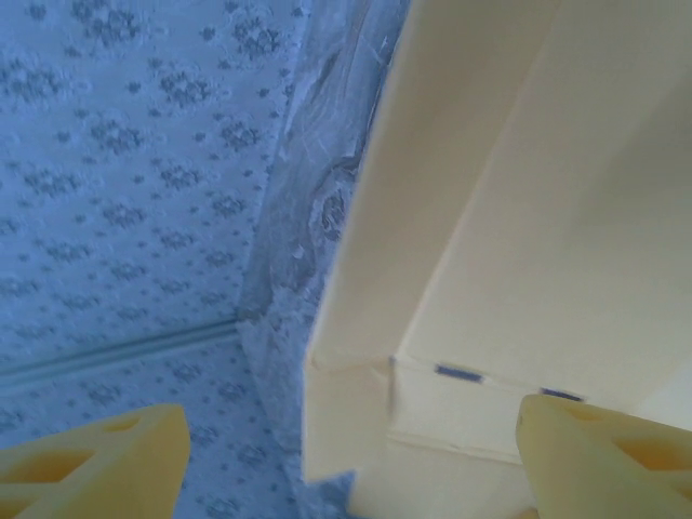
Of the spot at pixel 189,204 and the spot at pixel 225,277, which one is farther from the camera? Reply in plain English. The spot at pixel 225,277 is the more distant one.
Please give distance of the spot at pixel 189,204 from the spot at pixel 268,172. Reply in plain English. I get 110 mm.
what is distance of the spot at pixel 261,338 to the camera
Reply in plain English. About 648 mm from the camera.
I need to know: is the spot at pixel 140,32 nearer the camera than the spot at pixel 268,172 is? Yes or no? yes
